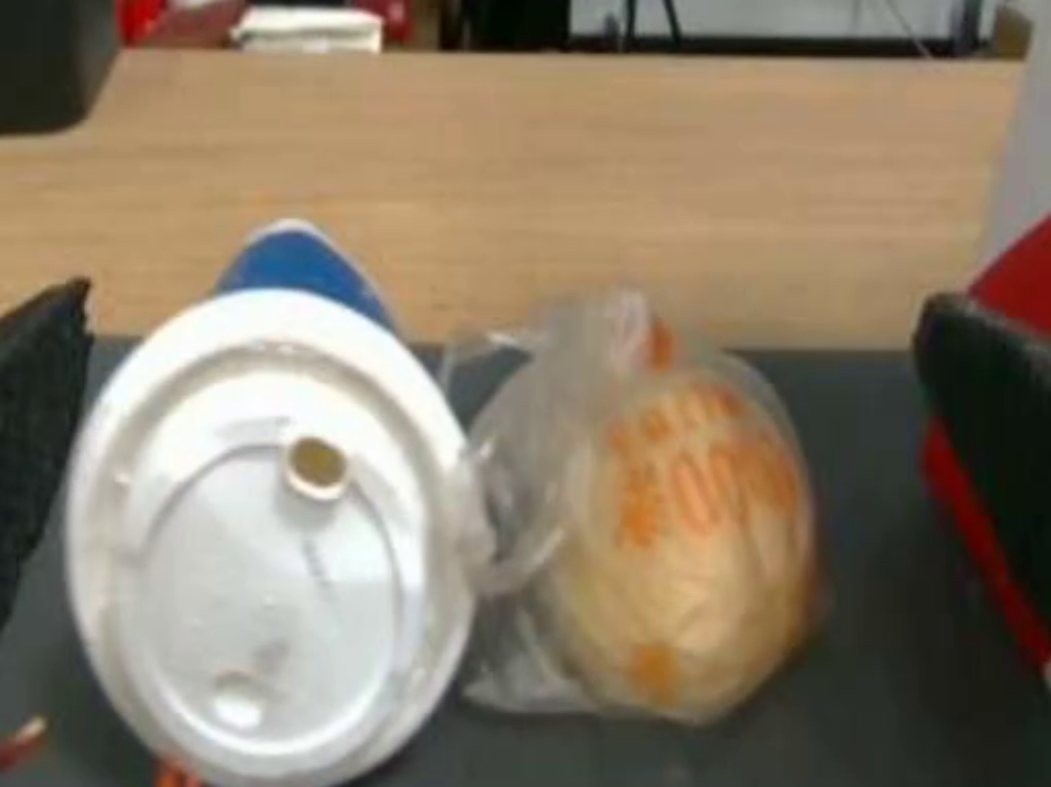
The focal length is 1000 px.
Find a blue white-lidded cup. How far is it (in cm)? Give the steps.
Location: (268, 569)
Opposite edges: (64, 541), (481, 541)
Apparent span = 481 − 64 = 417 px
Real span ≈ 8.7 cm
Depth = focal length × real span ÷ apparent span = 1000 × 8.7 ÷ 417 = 20.9 cm
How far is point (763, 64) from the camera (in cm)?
56.9
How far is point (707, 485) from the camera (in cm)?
24.2
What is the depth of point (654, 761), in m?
0.239
